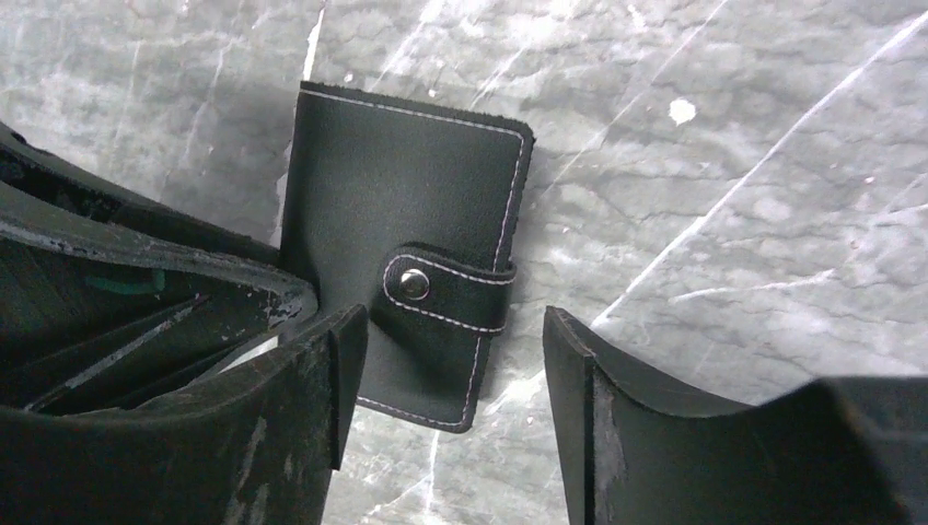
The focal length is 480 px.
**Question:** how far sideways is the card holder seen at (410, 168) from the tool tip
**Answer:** 1.3 cm left

